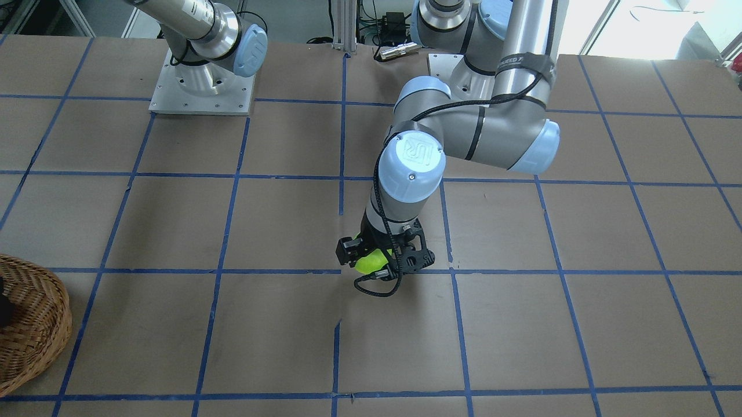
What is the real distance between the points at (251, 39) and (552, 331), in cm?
87.6
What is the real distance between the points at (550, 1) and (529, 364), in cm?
62.3
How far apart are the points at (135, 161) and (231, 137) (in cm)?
22.6
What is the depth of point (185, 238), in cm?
87.0
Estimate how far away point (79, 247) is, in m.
0.853
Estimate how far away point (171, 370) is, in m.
0.742
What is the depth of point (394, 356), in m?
0.770
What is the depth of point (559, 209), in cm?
95.1
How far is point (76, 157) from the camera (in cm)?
96.2
